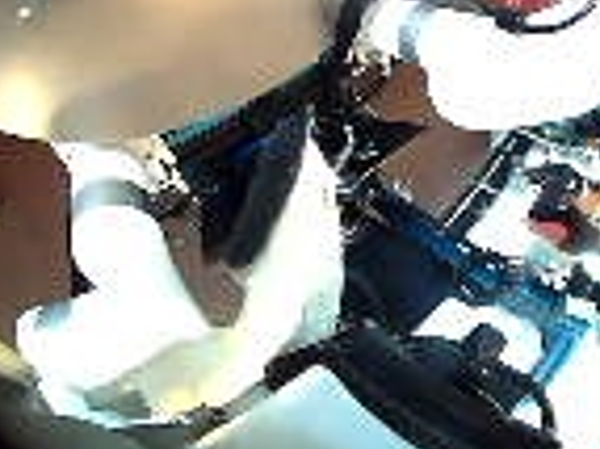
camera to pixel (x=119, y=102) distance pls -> 33.0 cm.
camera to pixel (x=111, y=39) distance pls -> 27.7 cm.
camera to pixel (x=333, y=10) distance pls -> 35.1 cm.
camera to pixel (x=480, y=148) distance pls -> 291.1 cm.
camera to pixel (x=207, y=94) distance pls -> 36.7 cm.
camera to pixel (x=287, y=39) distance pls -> 35.6 cm.
